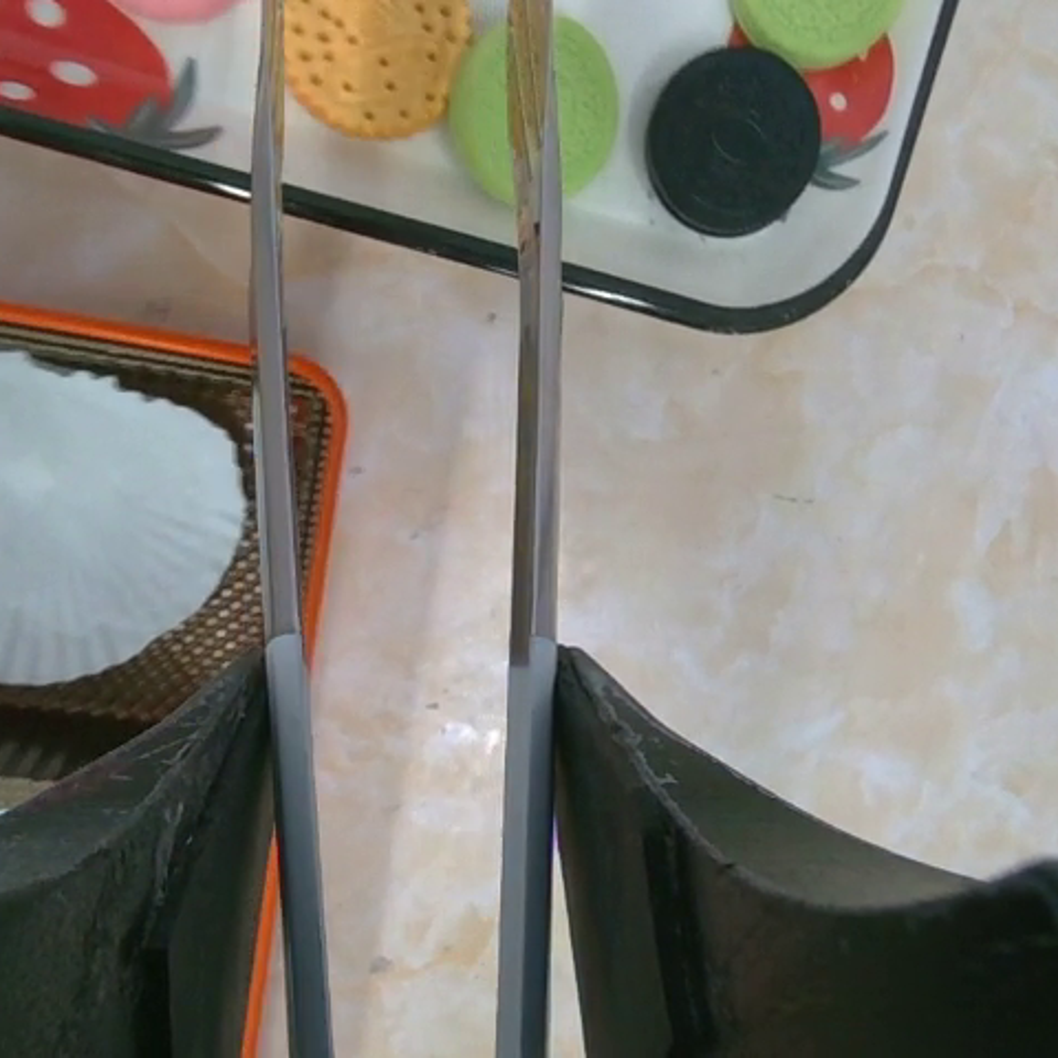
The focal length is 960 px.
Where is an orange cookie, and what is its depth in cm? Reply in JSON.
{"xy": [375, 49], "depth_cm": 23.0}
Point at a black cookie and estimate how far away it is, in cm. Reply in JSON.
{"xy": [732, 142], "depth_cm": 24.5}
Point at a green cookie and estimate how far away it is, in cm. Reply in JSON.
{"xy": [583, 67], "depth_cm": 24.0}
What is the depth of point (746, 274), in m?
0.26
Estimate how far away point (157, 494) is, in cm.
24.4
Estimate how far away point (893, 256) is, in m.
0.27
